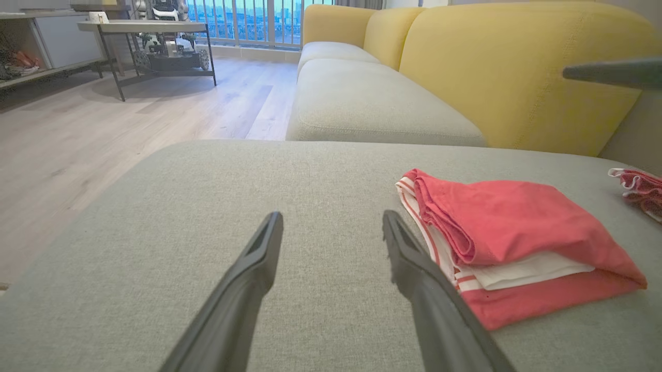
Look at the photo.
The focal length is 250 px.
[INFO] greater camera distance (the surface at (171,59), the surface at (57,144)): The surface at (171,59)
[INFO] the surface at (116,305) distance from lens: 0.192 m
[INFO] Euclidean distance the surface at (116,305) to the surface at (171,59): 2.842 m
[INFO] farther from viewpoint the surface at (469,265) vs the surface at (424,141): The surface at (424,141)
